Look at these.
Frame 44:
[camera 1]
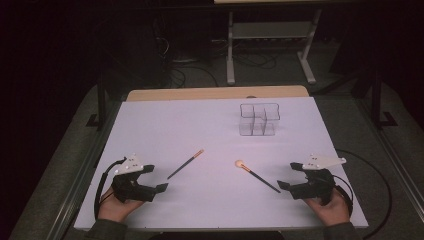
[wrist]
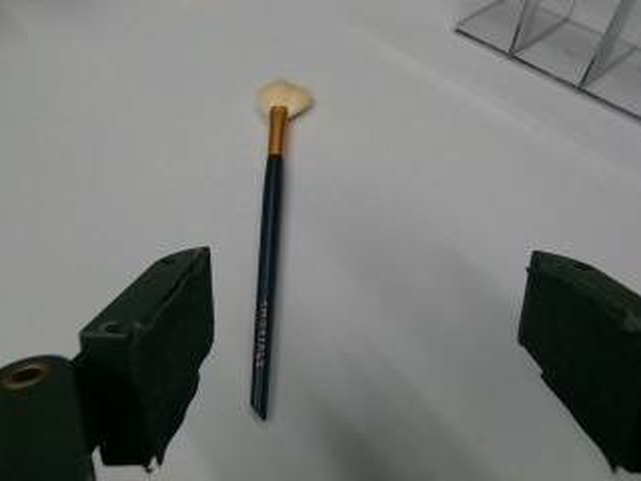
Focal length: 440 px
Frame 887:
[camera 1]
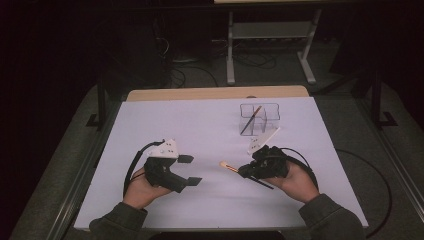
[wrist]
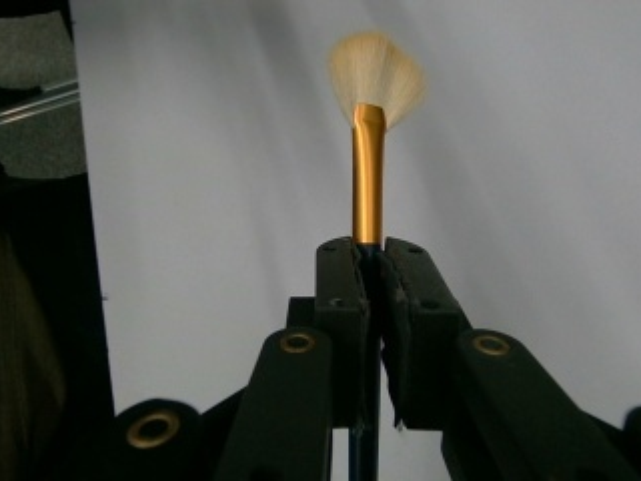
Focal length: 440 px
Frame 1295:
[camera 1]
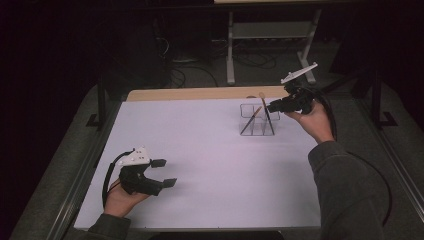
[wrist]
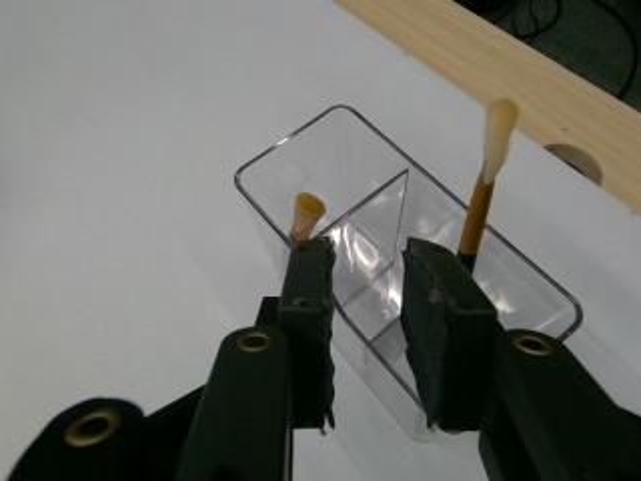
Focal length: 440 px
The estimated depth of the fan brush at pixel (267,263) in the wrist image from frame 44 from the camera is 15.9 centimeters.
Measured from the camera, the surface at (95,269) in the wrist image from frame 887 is 32.1 centimeters away.
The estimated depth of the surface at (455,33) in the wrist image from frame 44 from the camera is 24.9 centimeters.
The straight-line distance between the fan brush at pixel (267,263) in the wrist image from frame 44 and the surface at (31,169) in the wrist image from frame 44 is 13.1 centimeters.
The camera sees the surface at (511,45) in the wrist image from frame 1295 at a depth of 37.0 centimeters.
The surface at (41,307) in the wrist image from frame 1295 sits 26.9 centimeters from the camera.
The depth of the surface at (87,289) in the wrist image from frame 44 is 16.3 centimeters.
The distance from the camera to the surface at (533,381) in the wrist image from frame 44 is 13.3 centimeters.
